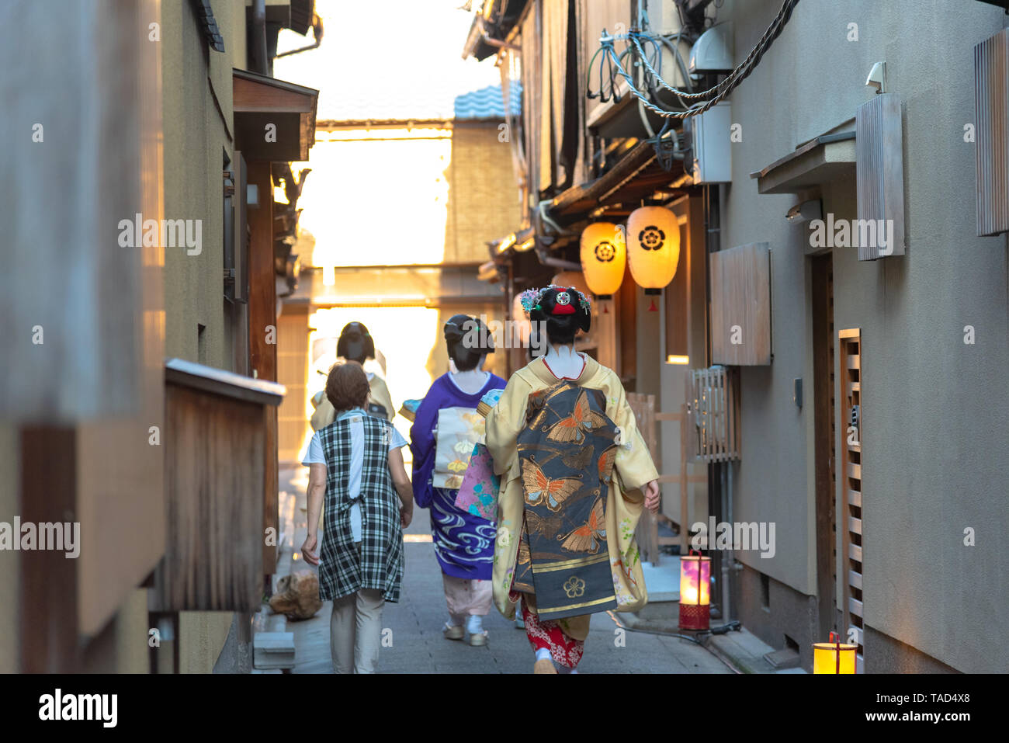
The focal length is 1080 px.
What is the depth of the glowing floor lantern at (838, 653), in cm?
589.8
